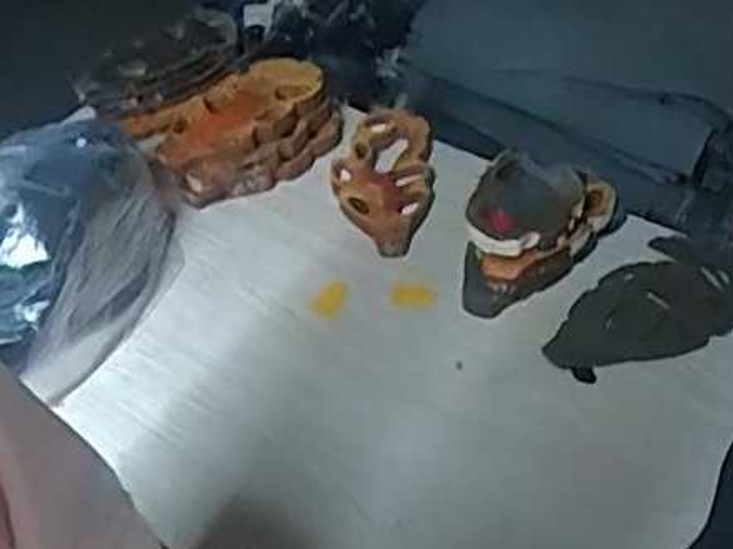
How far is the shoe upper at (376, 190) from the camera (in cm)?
108.6
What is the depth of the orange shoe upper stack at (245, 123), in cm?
111.6
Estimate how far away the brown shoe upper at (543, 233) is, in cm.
98.7
